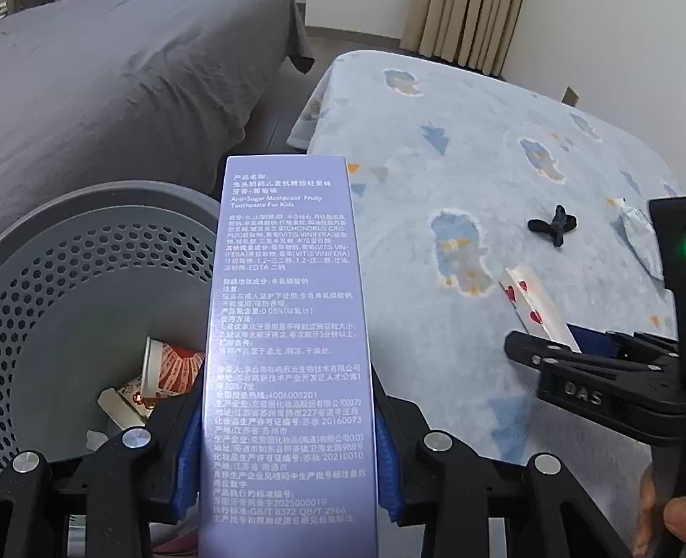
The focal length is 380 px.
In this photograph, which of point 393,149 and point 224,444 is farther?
point 393,149

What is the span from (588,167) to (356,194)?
362 mm

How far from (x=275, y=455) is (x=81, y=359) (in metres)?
0.355

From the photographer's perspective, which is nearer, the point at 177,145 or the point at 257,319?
the point at 257,319

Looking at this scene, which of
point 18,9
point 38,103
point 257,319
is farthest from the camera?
point 18,9

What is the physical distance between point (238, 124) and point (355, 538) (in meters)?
0.737

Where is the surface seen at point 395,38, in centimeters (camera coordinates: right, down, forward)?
(31.8, -125.5, 170.7)

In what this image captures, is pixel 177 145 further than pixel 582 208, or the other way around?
pixel 177 145

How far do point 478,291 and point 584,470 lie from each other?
6.02 inches

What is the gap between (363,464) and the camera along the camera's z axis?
8.5cm

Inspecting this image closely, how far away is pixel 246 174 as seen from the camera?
125 mm

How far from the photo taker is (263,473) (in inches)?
3.16

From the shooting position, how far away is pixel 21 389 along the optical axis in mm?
234

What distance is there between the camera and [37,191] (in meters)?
0.267

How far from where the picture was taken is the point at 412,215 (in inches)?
11.93

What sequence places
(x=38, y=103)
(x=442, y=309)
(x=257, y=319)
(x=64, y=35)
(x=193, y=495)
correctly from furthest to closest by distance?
(x=64, y=35) > (x=38, y=103) > (x=442, y=309) > (x=257, y=319) > (x=193, y=495)

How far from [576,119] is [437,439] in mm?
667

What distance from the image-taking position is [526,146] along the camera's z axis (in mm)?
419

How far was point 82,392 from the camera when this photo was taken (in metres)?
0.334

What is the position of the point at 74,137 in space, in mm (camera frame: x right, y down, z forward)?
(-280, -152, 309)

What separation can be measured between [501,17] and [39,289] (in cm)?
199.5

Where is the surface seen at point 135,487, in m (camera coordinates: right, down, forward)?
(-0.039, 0.042, 0.059)

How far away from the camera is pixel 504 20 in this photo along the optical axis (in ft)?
4.597
